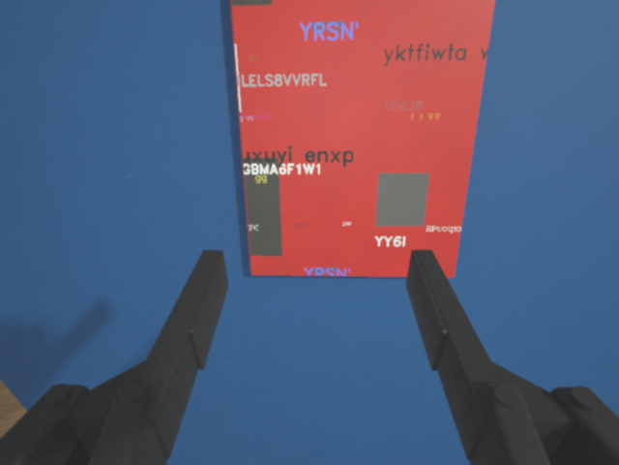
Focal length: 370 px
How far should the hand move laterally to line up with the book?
Right 2.6 cm.

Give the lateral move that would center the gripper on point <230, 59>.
Left 5.4 cm.

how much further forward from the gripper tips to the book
13.4 cm.

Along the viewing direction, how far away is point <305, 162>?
24.3 cm.

